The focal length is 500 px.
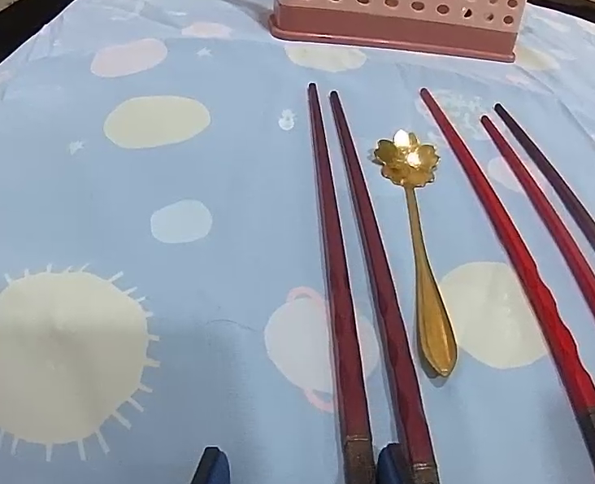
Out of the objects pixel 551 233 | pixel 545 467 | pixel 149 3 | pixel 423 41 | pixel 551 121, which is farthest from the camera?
pixel 149 3

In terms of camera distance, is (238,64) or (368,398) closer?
(368,398)

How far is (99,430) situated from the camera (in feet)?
0.401

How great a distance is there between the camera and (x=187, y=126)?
0.234 metres

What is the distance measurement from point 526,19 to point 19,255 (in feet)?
1.658

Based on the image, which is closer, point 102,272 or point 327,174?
point 102,272

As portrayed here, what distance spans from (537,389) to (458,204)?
0.288 ft

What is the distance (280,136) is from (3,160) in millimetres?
137

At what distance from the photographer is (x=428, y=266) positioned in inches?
6.84

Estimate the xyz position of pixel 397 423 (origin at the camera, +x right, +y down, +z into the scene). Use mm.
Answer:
(28, 49, 129)

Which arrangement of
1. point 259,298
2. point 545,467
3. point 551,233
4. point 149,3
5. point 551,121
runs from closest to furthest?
point 545,467
point 259,298
point 551,233
point 551,121
point 149,3

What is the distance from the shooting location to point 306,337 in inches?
5.87

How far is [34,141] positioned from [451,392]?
22.2cm

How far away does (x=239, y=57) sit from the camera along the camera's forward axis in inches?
11.47

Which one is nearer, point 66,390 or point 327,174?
point 66,390

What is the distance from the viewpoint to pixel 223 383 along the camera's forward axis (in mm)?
136

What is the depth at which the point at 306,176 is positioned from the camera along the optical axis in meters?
0.208

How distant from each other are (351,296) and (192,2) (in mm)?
335

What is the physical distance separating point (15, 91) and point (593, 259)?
329 millimetres

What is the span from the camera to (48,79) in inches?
10.97

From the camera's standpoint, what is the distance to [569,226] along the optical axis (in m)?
0.197

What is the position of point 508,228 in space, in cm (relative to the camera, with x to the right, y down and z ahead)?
(8.4, -0.7, 18.8)

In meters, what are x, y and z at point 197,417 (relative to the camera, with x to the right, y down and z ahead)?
(-0.028, 0.047, 0.128)
